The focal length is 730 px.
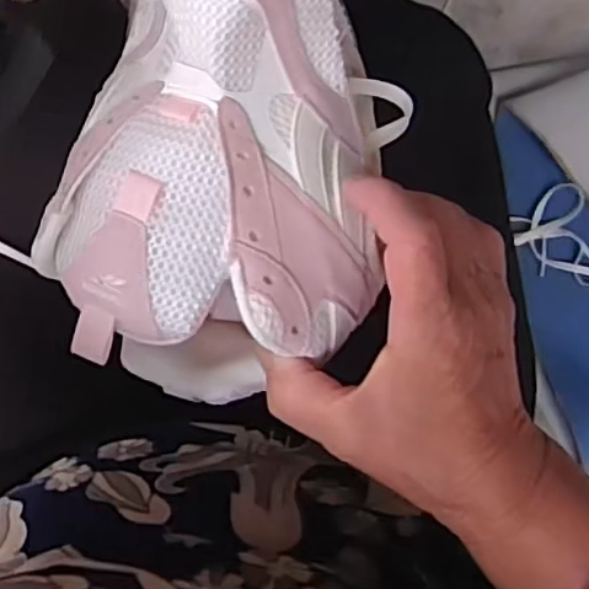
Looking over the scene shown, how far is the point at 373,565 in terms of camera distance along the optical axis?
0.333 metres

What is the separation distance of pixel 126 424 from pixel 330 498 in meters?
0.102

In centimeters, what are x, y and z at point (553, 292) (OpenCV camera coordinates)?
(29.1, -0.9, 86.7)

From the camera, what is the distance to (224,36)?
0.896 ft

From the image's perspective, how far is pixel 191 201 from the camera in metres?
0.293

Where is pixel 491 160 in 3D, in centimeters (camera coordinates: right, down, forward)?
(11.8, -8.3, 44.4)

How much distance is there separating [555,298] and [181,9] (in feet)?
2.269

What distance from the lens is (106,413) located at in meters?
0.366

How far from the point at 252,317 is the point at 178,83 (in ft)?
0.336

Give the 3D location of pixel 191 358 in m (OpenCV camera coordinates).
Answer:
(-0.047, 0.026, 0.332)

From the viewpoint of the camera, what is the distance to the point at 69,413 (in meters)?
0.362

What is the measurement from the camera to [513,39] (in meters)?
0.838

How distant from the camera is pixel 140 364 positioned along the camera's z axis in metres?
0.333

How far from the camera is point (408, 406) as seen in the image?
272 millimetres

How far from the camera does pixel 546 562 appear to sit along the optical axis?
11.28 inches

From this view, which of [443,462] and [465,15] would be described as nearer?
[443,462]

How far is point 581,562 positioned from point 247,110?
204 mm

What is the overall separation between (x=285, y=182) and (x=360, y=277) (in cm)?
4.9
